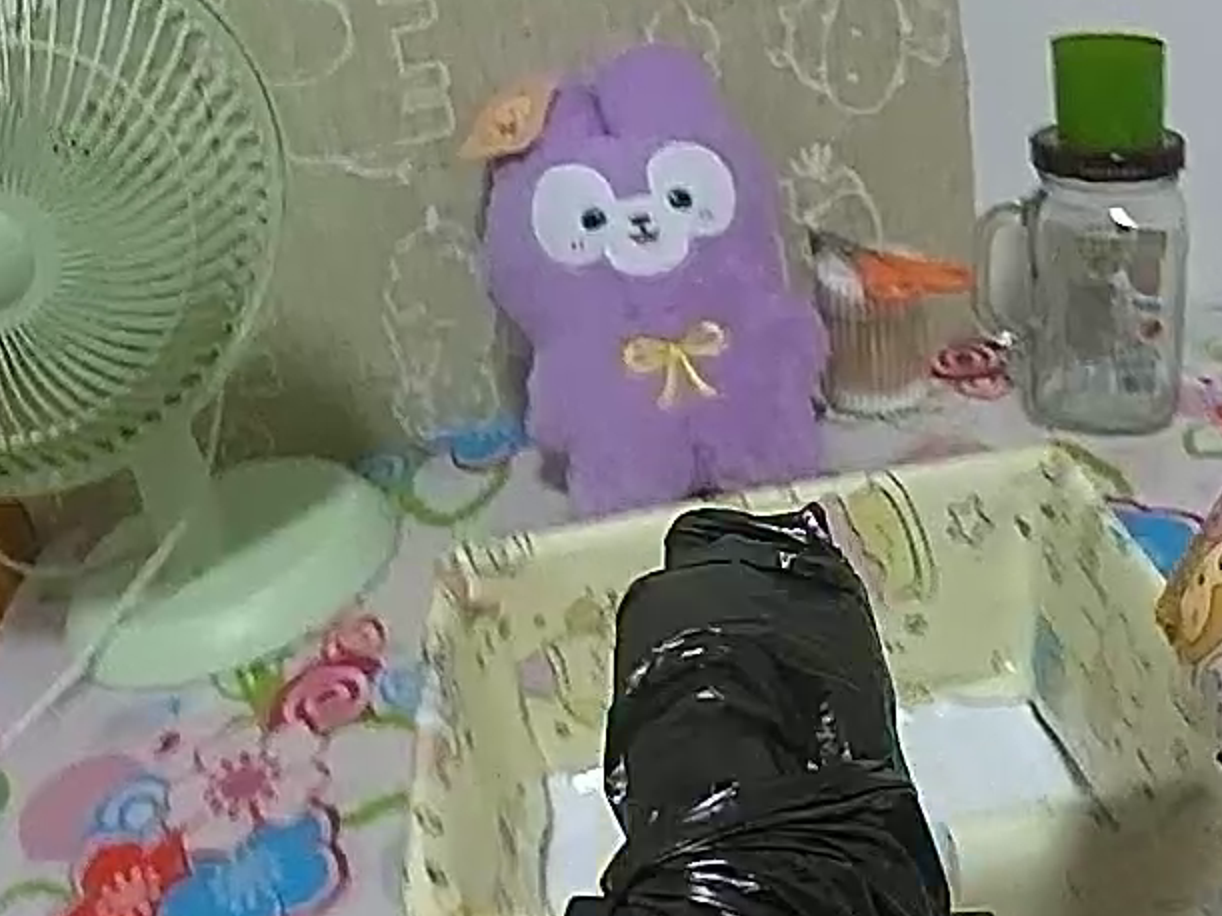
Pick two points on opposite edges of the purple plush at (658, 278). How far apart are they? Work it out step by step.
Actual size ~ 13.2 cm
Endpoints: (506, 320), (784, 244)
Size in the image = sqrt((784 - 506)**2 + (320 - 244)**2) = 288 px
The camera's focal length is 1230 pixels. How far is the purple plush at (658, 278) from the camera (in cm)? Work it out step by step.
Distance from the camera = focal length * actual size / size in the image = 1230 * 13.2 / 288 = 56.4 cm
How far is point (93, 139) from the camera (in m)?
0.341
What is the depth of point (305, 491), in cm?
58.5
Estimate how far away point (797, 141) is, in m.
0.611
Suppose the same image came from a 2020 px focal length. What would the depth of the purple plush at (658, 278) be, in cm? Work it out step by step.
Distance from the camera = focal length * actual size / size in the image = 2020 * 13.2 / 288 = 92.6 cm
